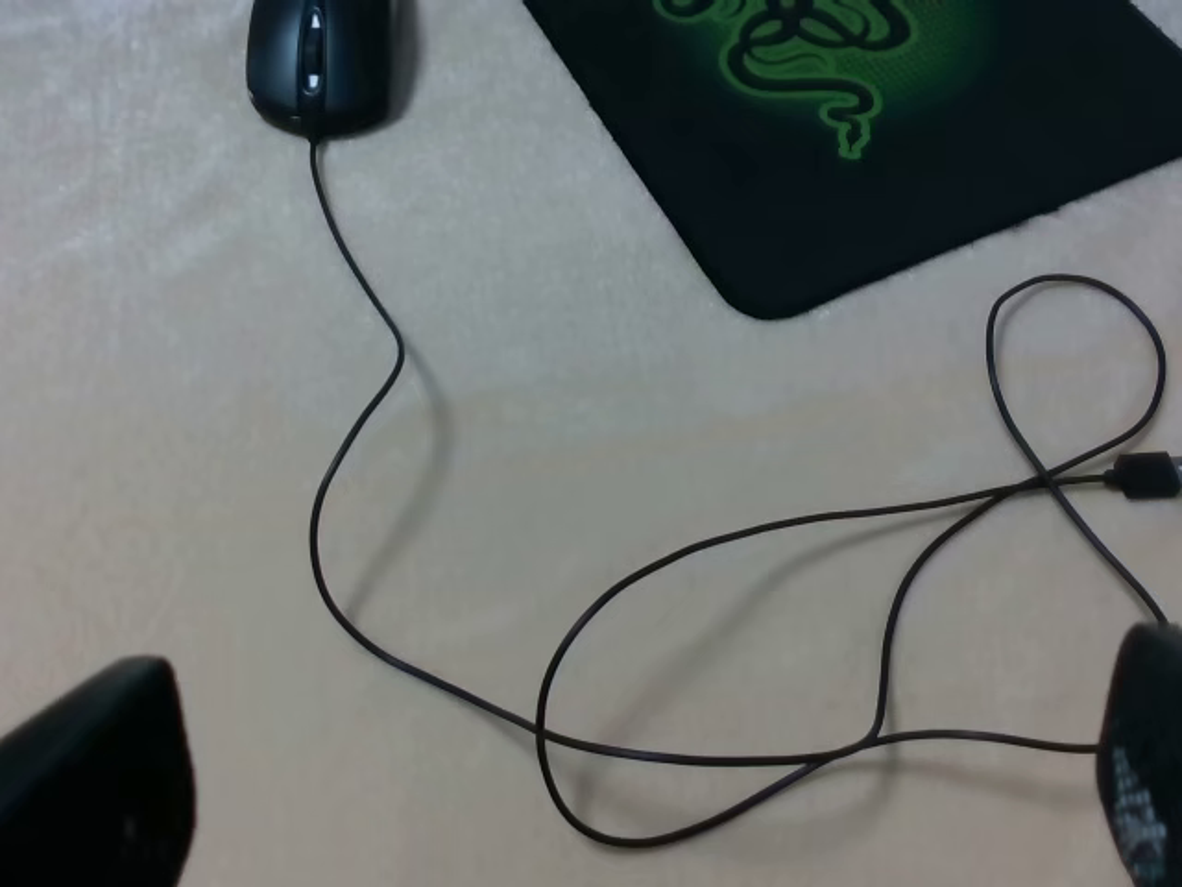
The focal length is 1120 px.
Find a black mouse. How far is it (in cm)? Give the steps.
Position in the image: (318, 54)
Edge pixels: (248, 70), (390, 70)
Span in pixels = 390 - 248 = 142 px
Physical span ≈ 5.7 cm
Distance from the camera = focal length * physical span / span in pixels = 1120 * 5.7 / 142 = 45.0 cm
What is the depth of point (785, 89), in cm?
47.8
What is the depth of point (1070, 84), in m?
0.48
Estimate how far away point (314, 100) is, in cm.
45.4
